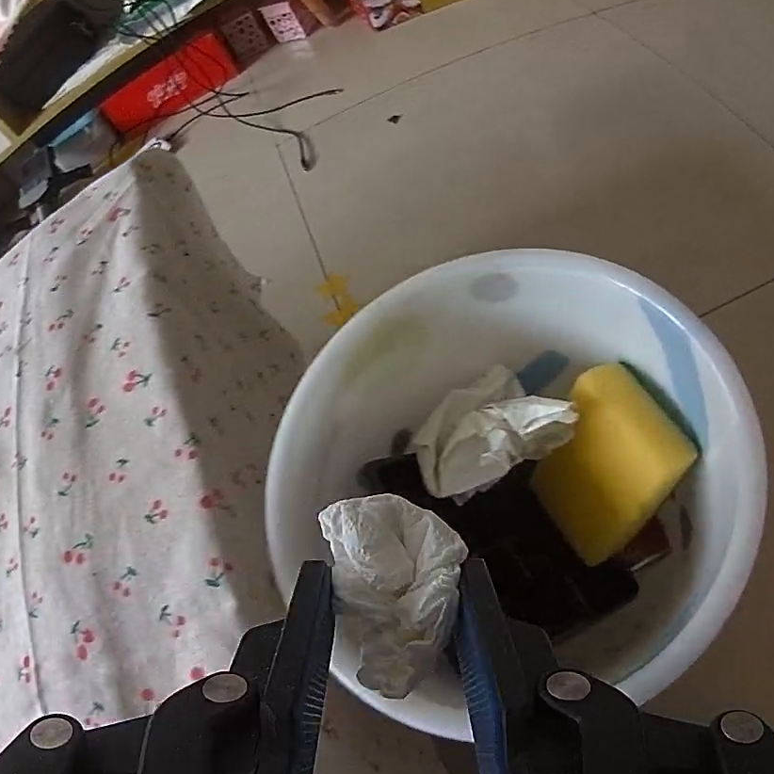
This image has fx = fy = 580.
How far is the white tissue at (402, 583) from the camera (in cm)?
12.3
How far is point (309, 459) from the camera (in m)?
0.241
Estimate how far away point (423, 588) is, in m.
0.112
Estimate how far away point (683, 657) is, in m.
0.157
